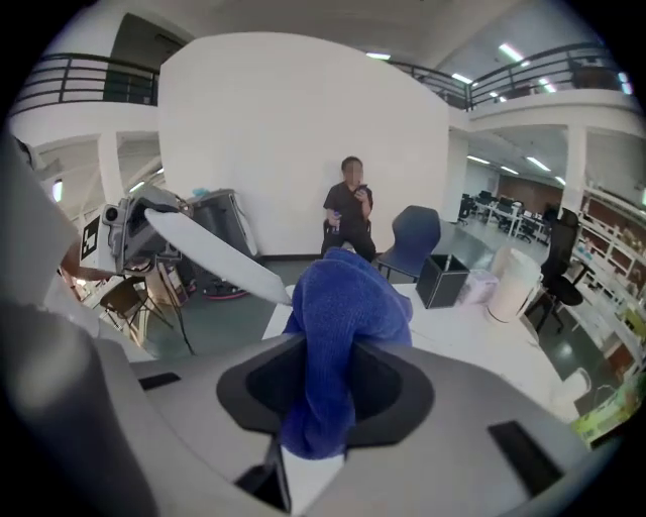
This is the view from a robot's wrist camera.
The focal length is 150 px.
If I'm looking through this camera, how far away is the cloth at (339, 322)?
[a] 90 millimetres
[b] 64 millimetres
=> a
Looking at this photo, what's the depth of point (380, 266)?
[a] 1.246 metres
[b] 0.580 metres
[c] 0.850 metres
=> a
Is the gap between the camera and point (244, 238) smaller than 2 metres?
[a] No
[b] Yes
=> b
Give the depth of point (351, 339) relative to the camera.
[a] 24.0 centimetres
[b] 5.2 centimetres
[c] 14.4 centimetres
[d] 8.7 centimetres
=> d
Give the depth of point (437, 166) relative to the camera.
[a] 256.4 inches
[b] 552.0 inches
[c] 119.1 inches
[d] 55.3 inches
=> d
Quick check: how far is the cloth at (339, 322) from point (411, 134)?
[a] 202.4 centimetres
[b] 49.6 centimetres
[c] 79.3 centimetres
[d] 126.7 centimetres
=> a
